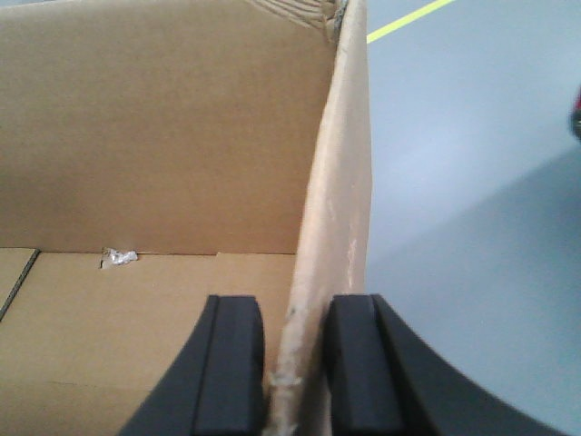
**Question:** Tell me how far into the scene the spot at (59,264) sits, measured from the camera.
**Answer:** 41.2 cm

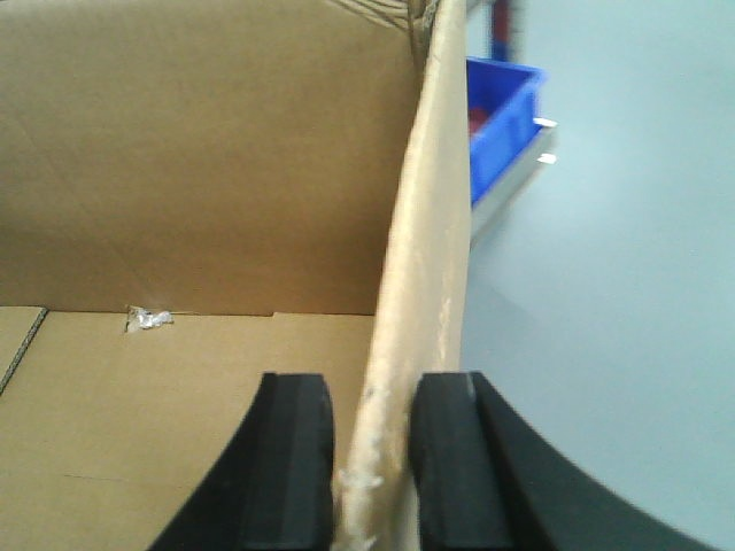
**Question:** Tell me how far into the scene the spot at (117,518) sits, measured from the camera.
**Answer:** 31.7 cm

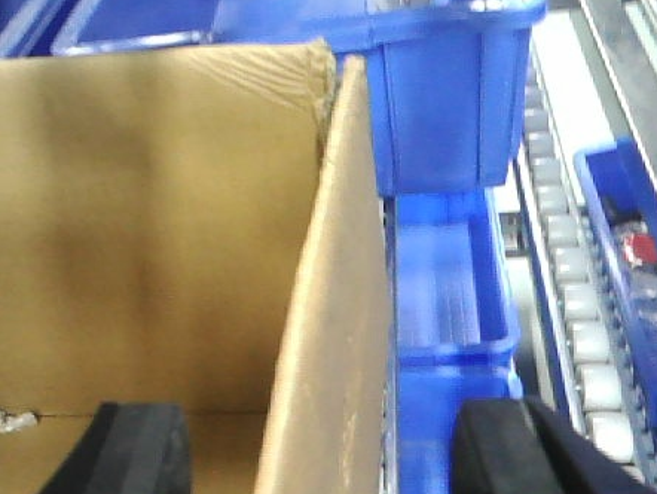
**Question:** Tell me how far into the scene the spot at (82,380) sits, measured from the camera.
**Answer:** 43.8 cm

